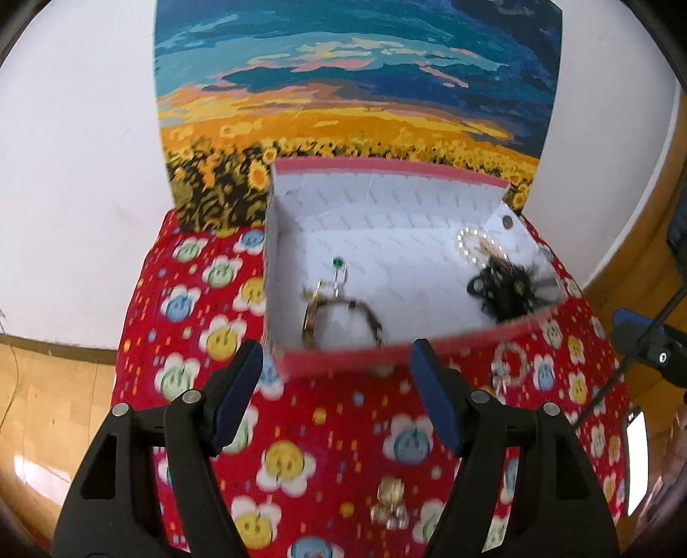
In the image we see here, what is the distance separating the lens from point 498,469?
0.04 metres

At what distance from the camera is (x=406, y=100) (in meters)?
0.23

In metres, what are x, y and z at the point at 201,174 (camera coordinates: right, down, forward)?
(-0.143, -0.108, 0.243)

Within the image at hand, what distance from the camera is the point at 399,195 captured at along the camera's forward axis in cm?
27.7

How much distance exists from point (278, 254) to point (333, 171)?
10.1 centimetres

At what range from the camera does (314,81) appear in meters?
0.20

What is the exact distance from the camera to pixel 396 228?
31.2 cm

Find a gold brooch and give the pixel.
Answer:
[389, 502]

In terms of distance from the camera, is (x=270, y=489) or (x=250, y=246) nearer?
(x=270, y=489)

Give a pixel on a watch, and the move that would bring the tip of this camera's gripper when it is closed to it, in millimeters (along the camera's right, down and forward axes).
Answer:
(339, 318), offset (4, 2, 90)

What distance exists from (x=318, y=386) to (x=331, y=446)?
47mm

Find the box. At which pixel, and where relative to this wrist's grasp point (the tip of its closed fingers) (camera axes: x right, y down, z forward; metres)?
(344, 363), offset (0.006, 0.026, 0.043)

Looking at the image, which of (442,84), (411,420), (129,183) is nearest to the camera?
(411,420)

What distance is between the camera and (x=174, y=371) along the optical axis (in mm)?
174

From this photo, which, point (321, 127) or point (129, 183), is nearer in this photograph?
point (321, 127)

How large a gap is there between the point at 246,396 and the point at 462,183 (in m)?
0.29

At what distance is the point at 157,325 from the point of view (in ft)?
0.65

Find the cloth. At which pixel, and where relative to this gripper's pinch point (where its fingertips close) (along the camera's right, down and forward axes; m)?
[326, 425], offset (-0.006, 0.071, 0.034)

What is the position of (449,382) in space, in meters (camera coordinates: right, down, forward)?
(0.039, 0.037, 0.078)

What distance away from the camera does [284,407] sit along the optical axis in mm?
170

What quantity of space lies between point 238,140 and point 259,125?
0.03 metres
